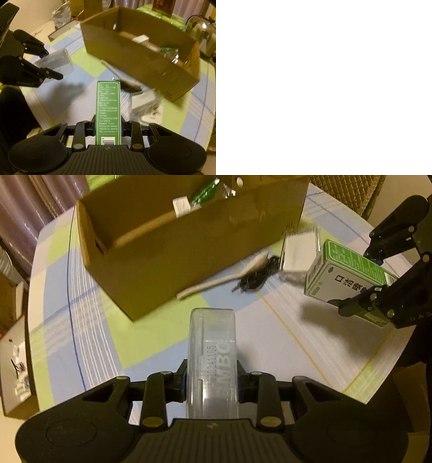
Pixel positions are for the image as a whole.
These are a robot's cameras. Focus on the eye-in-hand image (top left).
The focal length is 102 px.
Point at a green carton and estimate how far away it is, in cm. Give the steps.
Location: (108, 111)
Endpoints: (95, 113), (120, 113)
Apparent size = 120 − 95 = 25 px
Physical size ≈ 2.6 cm
Depth = focal length × physical size ÷ apparent size = 102 × 2.6 ÷ 25 = 10.6 cm
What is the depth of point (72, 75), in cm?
29.5
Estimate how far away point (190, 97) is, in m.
0.25
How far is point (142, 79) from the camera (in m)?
0.27
